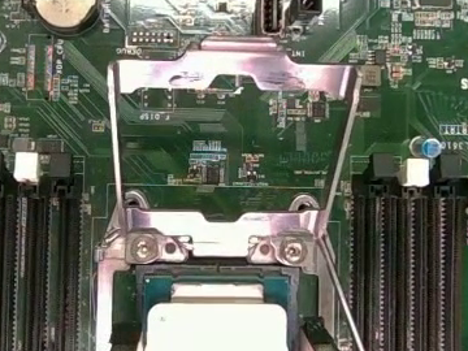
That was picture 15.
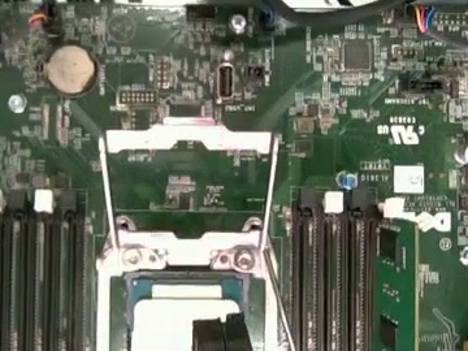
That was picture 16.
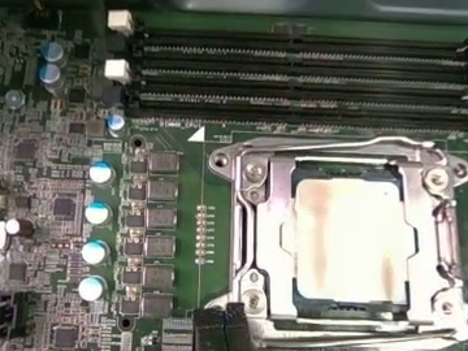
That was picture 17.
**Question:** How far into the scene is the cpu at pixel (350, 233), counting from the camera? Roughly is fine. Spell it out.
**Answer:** Nineteen centimetres

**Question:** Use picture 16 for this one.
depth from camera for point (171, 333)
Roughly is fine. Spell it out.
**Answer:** Twenty-one centimetres

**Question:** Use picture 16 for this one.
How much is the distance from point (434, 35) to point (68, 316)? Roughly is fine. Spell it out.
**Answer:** Nineteen centimetres

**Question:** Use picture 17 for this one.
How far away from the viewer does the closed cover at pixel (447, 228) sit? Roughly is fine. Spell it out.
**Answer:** Twenty centimetres

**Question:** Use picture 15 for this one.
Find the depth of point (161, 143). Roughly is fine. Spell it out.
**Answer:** Seventeen centimetres

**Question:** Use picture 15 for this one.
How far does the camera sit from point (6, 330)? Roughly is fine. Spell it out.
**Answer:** Sixteen centimetres

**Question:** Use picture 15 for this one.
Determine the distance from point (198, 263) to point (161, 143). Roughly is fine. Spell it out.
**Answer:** Four centimetres

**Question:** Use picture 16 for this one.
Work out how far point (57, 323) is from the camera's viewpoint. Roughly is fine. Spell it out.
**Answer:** Twenty-two centimetres

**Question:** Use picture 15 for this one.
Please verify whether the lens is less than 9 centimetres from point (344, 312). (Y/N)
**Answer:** N

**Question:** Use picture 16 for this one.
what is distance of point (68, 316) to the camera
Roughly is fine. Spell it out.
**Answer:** Twenty-one centimetres

